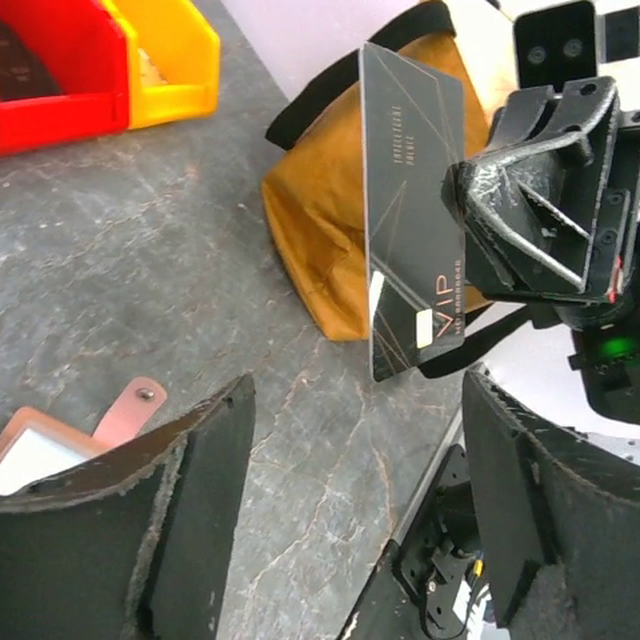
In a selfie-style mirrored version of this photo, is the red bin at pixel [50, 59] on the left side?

No.

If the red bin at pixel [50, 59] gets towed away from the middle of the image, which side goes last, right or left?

Right.

